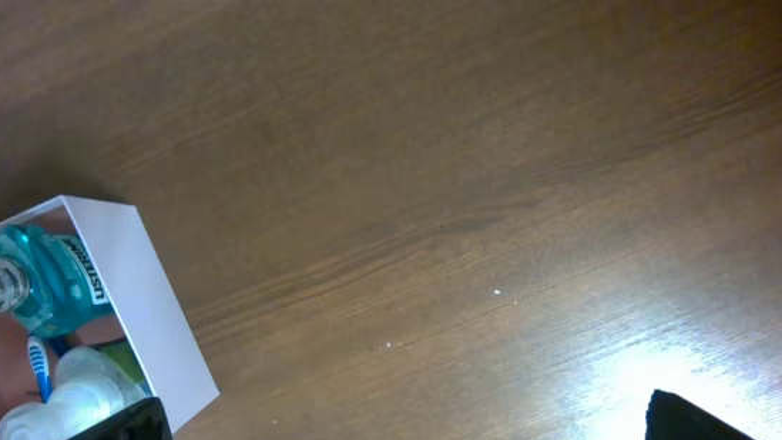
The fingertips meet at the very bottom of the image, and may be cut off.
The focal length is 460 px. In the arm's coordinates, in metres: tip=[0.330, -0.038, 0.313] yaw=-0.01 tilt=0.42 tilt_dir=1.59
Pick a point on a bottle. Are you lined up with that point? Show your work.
Bottle: at (32, 279)
Spot straight below the gripper: (396, 291)
Error right in the picture ≈ -0.226 m
Error up in the picture ≈ 0.016 m
Picture right, in the arm's axes = (cos(yaw), sin(yaw)) = (cos(-0.01), sin(-0.01)) = (1.000, -0.010)
Picture up, in the arm's axes = (-sin(yaw), cos(yaw)) = (0.010, 1.000)
Move = error right × picture right + error up × picture up = -0.226 × (1.000, -0.010) + 0.016 × (0.010, 1.000) = (-0.226, 0.018) m
Target = tip + move = (0.330, -0.038) + (-0.226, 0.018) = (0.104, -0.020) m
Length of the move = √((-0.226)² + 0.018²) = 0.227 m
Lined up (within 0.02 m)? 0.227 ≥ 0.02, so no
